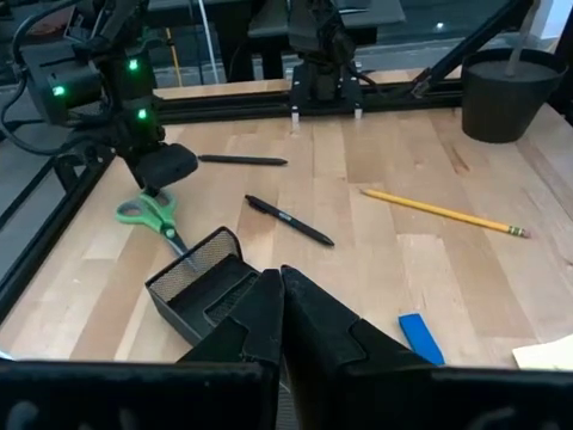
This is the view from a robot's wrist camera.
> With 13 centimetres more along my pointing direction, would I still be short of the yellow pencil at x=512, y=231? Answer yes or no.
Yes
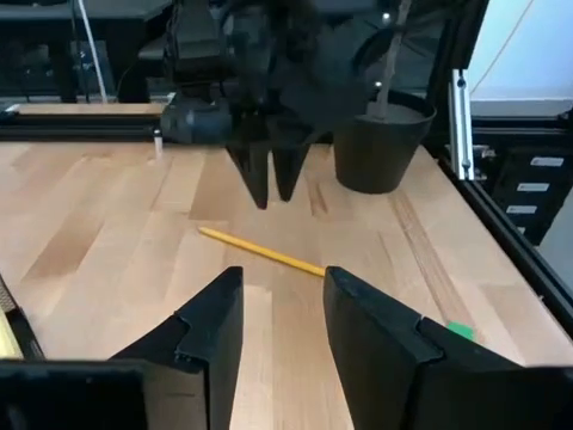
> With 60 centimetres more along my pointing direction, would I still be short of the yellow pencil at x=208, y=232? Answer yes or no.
No
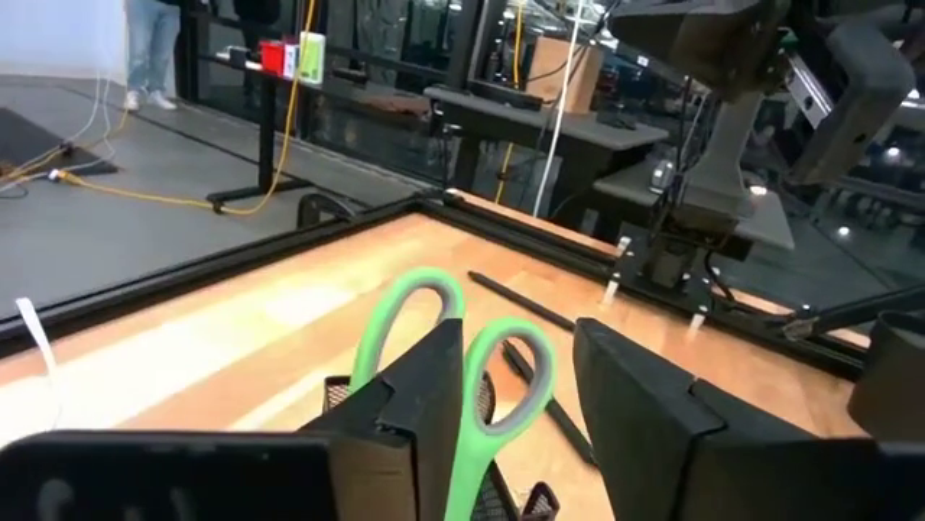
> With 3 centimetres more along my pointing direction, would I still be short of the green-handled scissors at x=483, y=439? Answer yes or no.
Yes
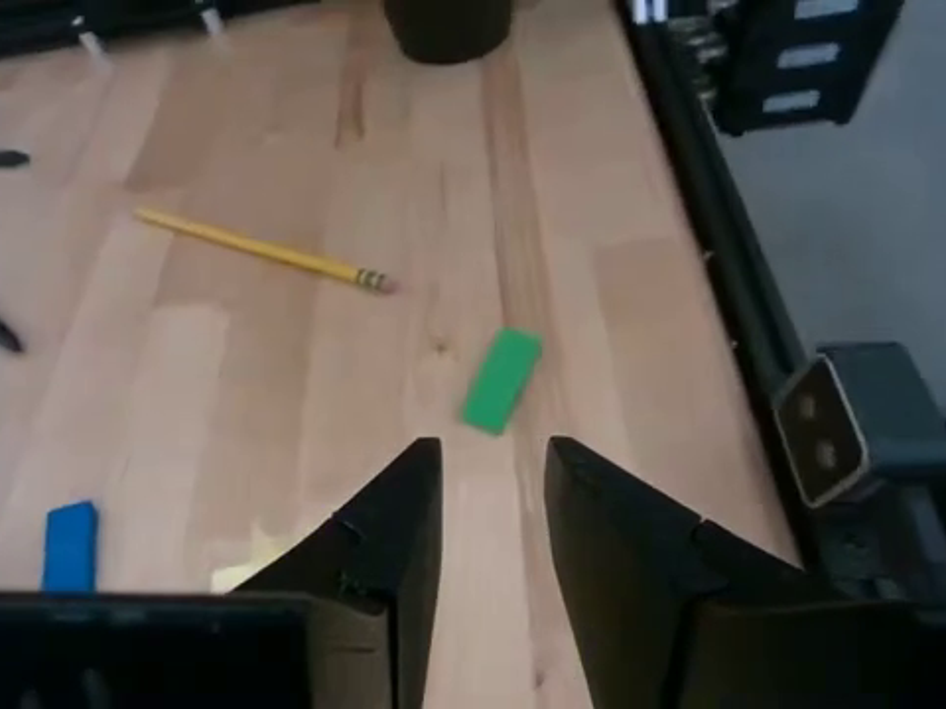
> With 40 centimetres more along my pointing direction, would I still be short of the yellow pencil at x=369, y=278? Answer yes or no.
No
